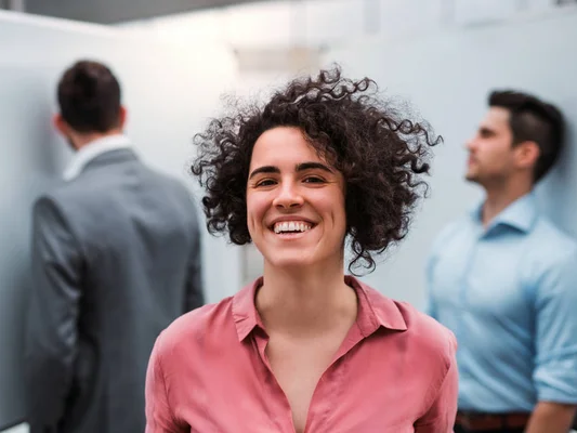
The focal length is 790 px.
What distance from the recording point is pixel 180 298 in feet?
7.88

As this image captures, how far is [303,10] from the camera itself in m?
5.95

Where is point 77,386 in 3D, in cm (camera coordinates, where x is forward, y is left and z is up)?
(223, 60, -48)

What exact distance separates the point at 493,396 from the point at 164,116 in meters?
1.57

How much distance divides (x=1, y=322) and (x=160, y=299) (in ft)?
1.49

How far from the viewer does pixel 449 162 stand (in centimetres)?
306

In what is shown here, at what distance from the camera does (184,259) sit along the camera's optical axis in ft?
7.82

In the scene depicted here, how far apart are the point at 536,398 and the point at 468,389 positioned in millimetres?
205

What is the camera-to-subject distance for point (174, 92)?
10.1ft

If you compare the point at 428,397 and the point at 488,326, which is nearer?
the point at 428,397

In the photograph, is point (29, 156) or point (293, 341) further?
point (29, 156)

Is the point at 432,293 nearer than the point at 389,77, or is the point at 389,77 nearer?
the point at 432,293

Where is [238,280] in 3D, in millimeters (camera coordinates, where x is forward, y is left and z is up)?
(3481, 221, -285)

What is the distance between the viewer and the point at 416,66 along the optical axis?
3.15 m

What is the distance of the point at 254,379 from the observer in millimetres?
1315

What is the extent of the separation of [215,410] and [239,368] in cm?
8

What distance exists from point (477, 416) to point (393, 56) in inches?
59.2

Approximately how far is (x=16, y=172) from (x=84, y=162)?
208mm

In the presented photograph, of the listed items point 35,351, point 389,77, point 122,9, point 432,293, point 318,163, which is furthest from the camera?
point 122,9

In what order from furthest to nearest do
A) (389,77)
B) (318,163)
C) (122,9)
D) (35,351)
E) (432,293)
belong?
(122,9)
(389,77)
(432,293)
(35,351)
(318,163)

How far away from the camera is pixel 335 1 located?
6010mm

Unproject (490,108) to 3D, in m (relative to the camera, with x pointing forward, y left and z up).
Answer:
(2.67, -0.69, 0.37)

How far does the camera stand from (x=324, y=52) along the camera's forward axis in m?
3.45
